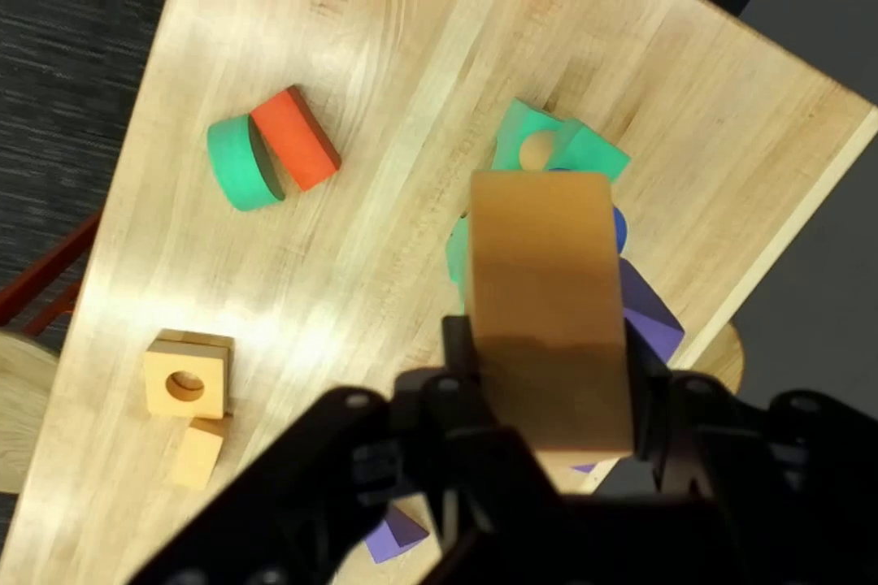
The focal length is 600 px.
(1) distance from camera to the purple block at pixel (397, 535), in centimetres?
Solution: 70.0 centimetres
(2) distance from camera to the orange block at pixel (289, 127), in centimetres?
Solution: 48.0 centimetres
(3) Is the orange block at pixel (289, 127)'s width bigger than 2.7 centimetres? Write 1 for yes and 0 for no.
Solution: 1
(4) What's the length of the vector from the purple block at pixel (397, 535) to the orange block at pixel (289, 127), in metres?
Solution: 0.478 metres
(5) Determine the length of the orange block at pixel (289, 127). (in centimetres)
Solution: 7.5 centimetres
